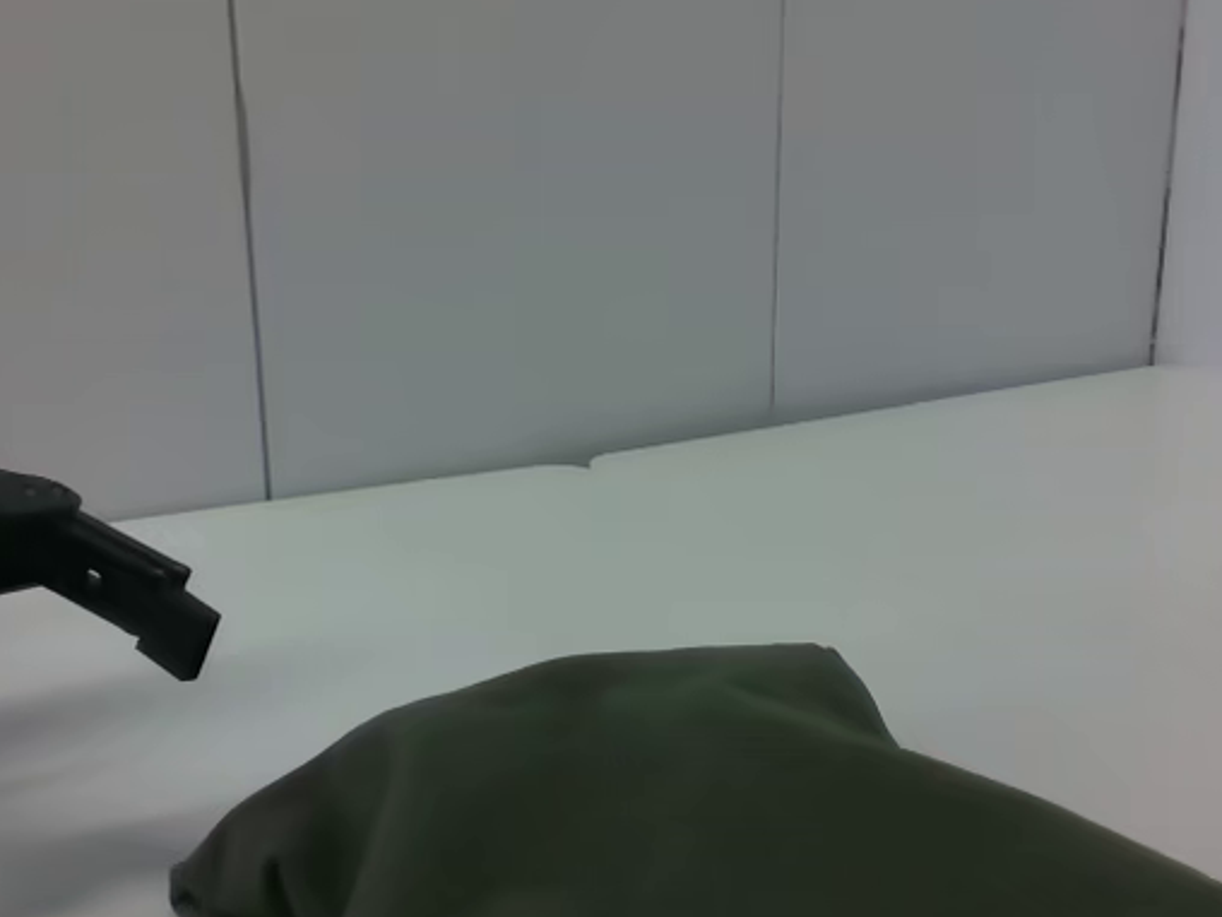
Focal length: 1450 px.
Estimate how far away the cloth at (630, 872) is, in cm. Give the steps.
Real size: about 27.5 cm
Edges: (176, 872), (1194, 872)
Apparent size = 1194 - 176 = 1018 px
Distance = focal length * real size / apparent size = 1450 * 27.5 / 1018 = 39.2 cm
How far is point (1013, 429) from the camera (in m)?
1.018
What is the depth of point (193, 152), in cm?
83.1
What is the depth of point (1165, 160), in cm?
117.8
